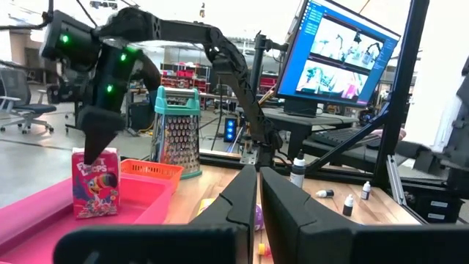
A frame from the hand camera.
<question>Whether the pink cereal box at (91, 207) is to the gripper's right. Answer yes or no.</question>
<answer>No</answer>
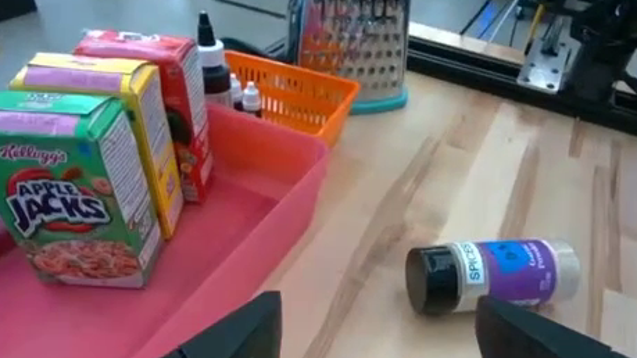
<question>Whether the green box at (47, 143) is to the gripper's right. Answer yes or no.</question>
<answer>No</answer>
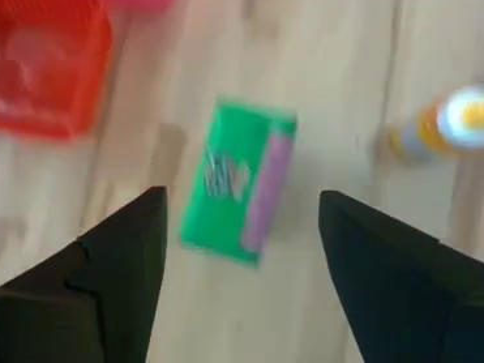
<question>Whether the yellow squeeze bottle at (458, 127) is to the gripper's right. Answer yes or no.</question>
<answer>Yes</answer>
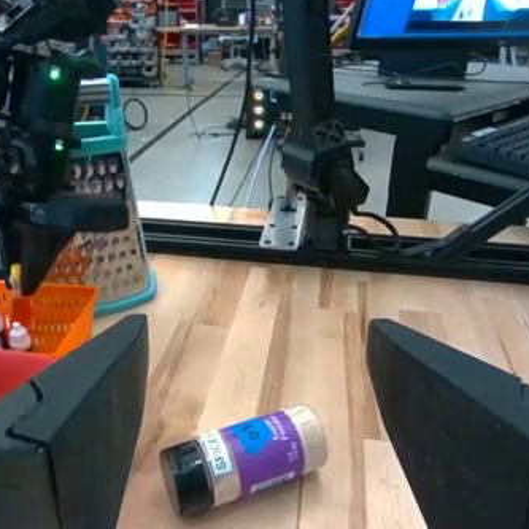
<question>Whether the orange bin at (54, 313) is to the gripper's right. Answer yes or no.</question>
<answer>No</answer>
